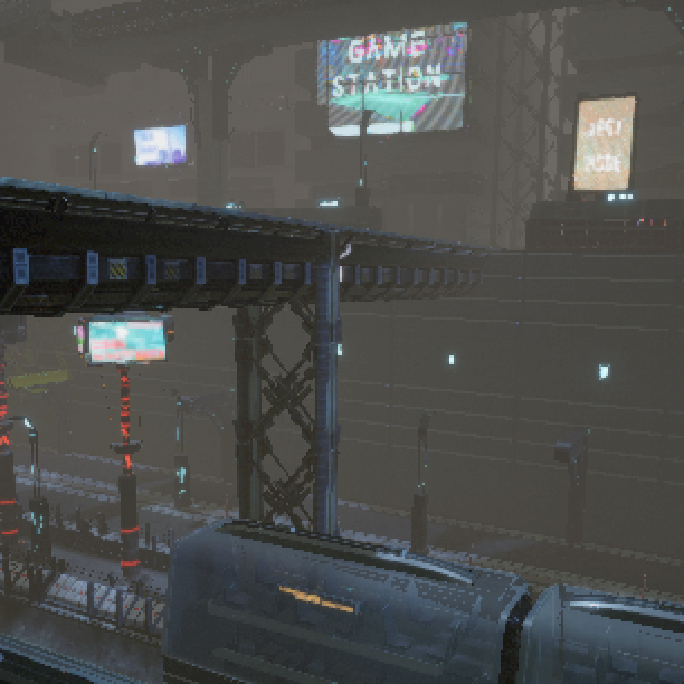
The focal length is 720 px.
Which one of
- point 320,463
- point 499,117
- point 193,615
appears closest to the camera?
point 193,615

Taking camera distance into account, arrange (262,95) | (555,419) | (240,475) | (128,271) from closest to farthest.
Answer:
(128,271), (240,475), (555,419), (262,95)

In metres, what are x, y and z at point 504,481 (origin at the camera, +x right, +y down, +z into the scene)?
(7.22, 6.20, 30.66)

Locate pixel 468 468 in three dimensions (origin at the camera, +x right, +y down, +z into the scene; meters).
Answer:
(5.73, 5.69, 31.23)

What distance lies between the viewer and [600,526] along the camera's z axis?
28668 mm

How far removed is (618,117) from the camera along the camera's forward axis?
1510 inches

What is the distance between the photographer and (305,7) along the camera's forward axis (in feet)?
114

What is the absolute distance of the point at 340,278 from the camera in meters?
19.9

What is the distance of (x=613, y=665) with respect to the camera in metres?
13.1

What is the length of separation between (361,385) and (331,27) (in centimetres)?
1832

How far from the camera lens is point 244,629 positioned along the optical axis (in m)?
18.6

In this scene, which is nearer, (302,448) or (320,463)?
(320,463)

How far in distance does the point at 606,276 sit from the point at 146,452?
87.9ft

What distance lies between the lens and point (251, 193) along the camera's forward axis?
2145 inches

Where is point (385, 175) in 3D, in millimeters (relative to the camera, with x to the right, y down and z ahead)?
(2933, -10287, 45422)

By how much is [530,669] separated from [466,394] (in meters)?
18.7

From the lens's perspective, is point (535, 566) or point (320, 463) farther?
point (535, 566)

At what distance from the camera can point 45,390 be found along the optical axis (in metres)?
42.3

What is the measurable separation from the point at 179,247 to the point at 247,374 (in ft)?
22.8

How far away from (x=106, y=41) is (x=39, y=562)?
28516mm

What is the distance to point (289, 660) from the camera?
15.9 metres

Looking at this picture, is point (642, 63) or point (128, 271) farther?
point (642, 63)

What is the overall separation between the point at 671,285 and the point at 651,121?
15.0 metres
